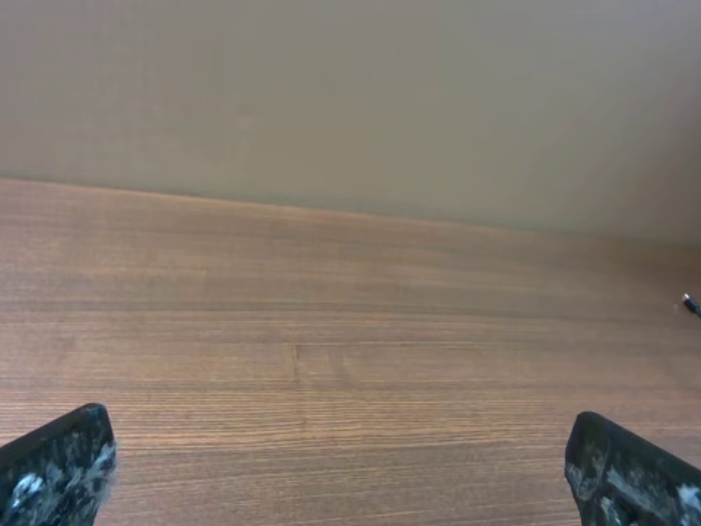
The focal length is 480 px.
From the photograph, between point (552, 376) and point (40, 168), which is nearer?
point (552, 376)

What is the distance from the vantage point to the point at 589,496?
0.09m

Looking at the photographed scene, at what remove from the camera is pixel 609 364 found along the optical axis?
17.80 inches

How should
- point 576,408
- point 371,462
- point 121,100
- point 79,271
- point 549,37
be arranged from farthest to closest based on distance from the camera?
1. point 549,37
2. point 121,100
3. point 79,271
4. point 576,408
5. point 371,462

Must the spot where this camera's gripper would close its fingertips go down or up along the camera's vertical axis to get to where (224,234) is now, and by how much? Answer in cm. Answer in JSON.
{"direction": "up", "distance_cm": 6.6}

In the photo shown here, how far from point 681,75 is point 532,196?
258mm

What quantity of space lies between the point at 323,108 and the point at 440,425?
40.8 centimetres

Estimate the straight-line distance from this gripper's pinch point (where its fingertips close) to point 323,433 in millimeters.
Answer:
233

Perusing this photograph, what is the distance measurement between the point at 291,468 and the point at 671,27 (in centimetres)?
72.1

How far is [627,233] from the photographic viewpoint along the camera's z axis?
0.79 metres

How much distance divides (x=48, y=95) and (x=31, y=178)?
0.340 ft

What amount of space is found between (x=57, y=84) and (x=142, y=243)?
0.21 metres

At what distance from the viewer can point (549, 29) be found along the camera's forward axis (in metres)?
0.59

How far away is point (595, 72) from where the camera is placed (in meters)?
0.64

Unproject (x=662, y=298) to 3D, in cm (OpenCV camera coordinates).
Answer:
(40.4, 4.6, 61.1)

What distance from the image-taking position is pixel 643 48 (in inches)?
24.89

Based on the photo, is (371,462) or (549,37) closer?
(371,462)

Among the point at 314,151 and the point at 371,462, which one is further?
the point at 314,151

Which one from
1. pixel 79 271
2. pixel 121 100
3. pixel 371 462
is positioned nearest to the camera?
pixel 371 462

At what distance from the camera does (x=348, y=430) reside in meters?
0.32

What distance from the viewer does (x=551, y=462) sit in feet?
1.09

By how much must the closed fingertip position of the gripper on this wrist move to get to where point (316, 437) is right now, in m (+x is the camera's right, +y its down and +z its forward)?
(-0.021, 0.081, 0.215)

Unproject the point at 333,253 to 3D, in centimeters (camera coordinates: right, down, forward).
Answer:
(-1.9, -1.1, 53.8)

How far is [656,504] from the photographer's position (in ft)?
0.23

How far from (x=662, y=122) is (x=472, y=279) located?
1.371 feet

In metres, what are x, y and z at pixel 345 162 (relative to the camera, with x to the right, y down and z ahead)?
(-0.007, -0.133, 0.629)

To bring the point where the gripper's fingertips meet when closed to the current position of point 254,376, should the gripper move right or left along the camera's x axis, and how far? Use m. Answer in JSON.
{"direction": "left", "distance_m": 0.069}
